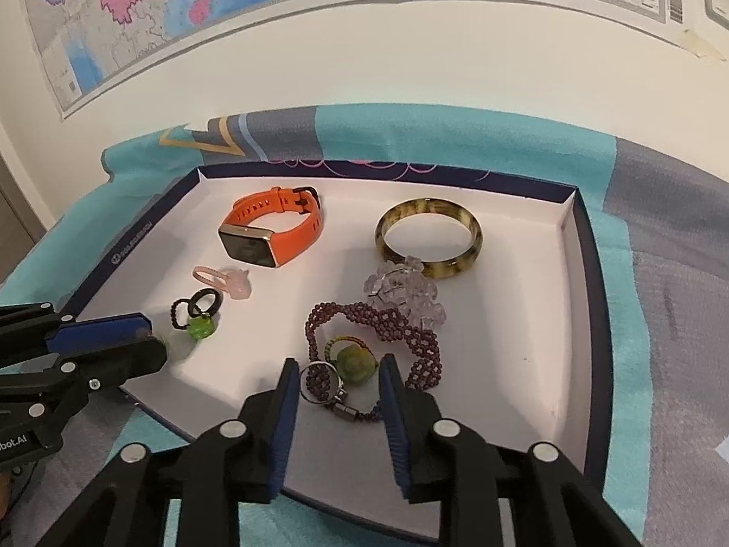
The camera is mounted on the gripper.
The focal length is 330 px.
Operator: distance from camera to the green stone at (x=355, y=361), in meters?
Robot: About 0.135 meters.
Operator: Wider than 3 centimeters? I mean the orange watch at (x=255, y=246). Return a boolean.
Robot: True
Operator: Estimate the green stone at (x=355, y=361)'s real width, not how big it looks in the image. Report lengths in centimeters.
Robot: About 1.6 centimeters.
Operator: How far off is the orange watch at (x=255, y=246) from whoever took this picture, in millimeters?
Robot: About 188 millimeters.
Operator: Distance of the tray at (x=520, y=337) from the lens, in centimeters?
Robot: About 13.6 centimeters.
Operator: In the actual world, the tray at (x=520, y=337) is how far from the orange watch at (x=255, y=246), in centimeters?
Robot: About 14.9 centimeters.
